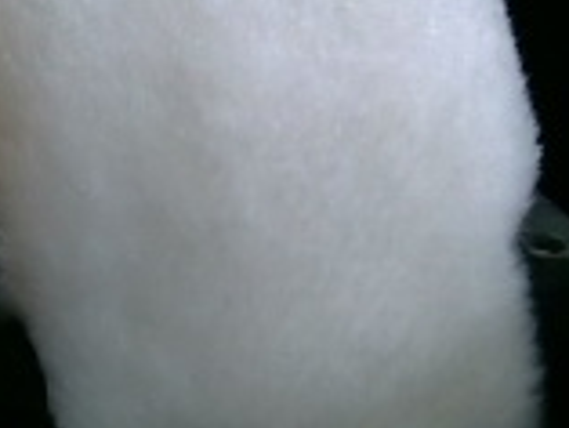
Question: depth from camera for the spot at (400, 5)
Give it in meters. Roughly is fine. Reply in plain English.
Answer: The estimated depth of the spot at (400, 5) from the camera is 0.08 meters.

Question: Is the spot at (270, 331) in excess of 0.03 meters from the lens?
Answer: Yes.

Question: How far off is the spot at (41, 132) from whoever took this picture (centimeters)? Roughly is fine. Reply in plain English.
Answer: The spot at (41, 132) sits 7 centimeters from the camera.

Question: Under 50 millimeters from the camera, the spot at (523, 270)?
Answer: No.

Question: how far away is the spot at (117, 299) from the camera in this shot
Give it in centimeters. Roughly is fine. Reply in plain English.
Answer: The camera is separated from the spot at (117, 299) by 7 centimeters.

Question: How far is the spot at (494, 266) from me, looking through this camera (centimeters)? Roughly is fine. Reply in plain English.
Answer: The estimated depth of the spot at (494, 266) from the camera is 8 centimeters.

